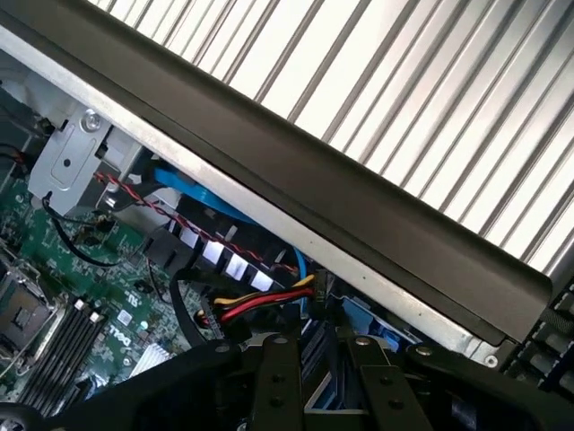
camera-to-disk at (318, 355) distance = 17.6 centimetres.
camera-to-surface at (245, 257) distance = 23.2 centimetres.
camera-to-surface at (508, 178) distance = 31.1 centimetres.
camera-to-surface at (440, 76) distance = 32.3 centimetres.
